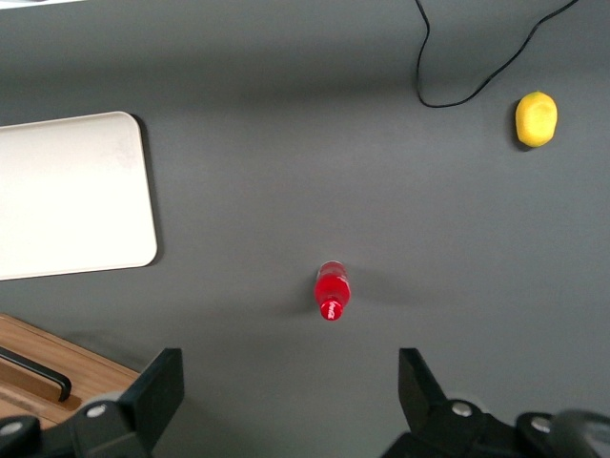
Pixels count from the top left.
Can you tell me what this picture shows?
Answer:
A grey surface seen from above holds a small red bottle, a yellow object, a pale tray-like panel, a black cord and part of a wooden item with a black handle, with dark gripper parts at the bottom edge.
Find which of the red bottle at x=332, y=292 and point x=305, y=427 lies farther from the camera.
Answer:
point x=305, y=427
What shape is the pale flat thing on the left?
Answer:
Rectangular with rounded corners
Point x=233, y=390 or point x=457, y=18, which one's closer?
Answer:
point x=457, y=18
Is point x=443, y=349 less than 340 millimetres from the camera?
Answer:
no
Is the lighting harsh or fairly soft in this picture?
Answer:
The lighting is fairly soft, with gentle shadows around the objects.
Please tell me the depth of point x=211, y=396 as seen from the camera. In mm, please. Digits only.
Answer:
671
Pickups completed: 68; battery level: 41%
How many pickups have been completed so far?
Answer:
68 pickups
